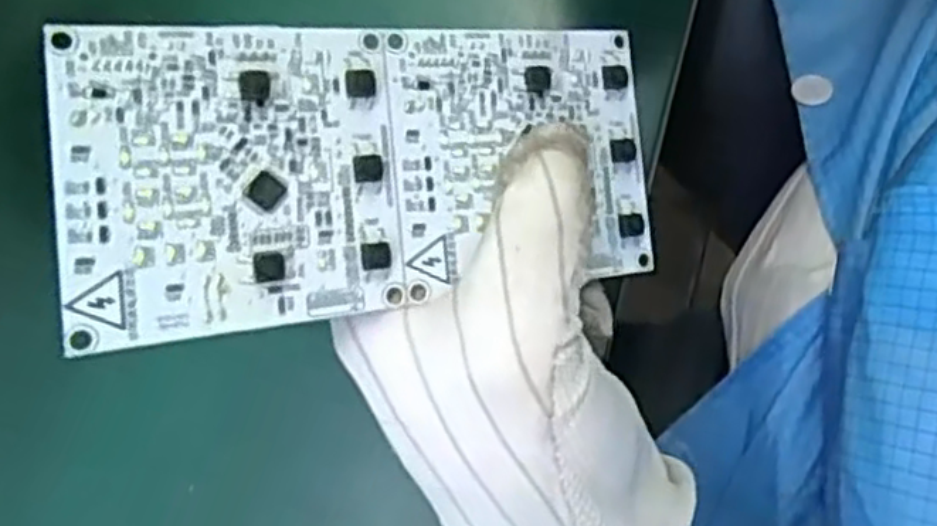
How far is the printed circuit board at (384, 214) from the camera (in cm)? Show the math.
Edge pixels: (51, 195), (641, 157)
True size: about 14.0 cm
Size in the image = sqrt((641 - 51)^2 + (195 - 157)^2) = 591 px
Focal length: about 930 px
Distance from the camera = focal length * true size / size in the image = 930 * 14.0 / 591 = 22.0 cm
